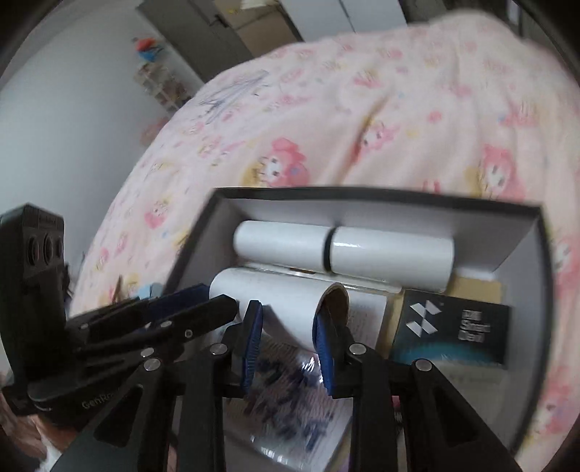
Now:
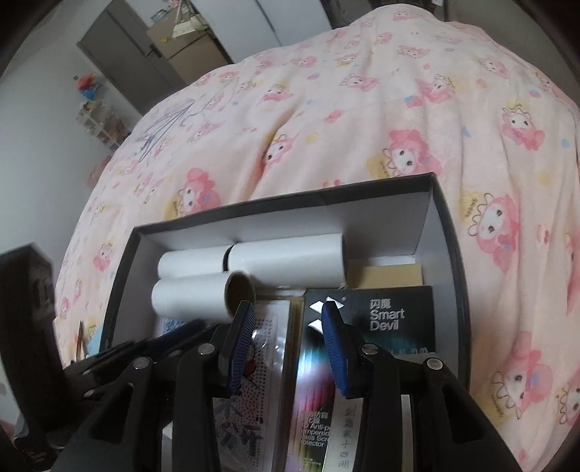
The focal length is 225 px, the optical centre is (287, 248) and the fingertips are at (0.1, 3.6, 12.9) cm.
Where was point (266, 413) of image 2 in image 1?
[339, 409]
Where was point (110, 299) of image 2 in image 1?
[180, 257]
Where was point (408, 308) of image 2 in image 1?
[492, 324]
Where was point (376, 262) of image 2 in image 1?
[466, 273]
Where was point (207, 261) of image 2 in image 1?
[303, 239]
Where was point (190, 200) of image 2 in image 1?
[274, 170]
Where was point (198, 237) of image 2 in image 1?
[293, 212]
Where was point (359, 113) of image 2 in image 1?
[458, 120]
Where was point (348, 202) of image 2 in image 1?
[469, 212]
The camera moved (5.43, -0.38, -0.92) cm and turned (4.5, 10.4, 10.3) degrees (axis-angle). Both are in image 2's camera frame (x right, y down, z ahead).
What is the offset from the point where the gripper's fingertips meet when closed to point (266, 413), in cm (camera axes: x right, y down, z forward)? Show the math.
Match in image 1: (339, 409)
Lens distortion: too large to triangulate
Estimated depth ≈ 14.2 cm
Right of the camera ≈ -1.7 cm
Down from the camera ≈ 13.1 cm
From the fingertips = (right, down, depth) − fingertips = (-1.7, 13.1, 14.2) − (0.1, 3.6, 12.9) = (-1.8, 9.5, 1.3) cm
Between the fingers? no
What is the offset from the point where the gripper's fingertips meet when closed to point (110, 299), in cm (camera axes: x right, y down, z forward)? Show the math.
Match in image 1: (180, 257)
Lens distortion: too large to triangulate
Estimated depth ≈ 17.9 cm
Right of the camera ≈ -18.8 cm
Down from the camera ≈ 5.4 cm
From the fingertips = (right, down, depth) − fingertips = (-18.8, 5.4, 17.9) − (0.1, 3.6, 12.9) = (-18.9, 1.8, 5.0) cm
Between the fingers? no
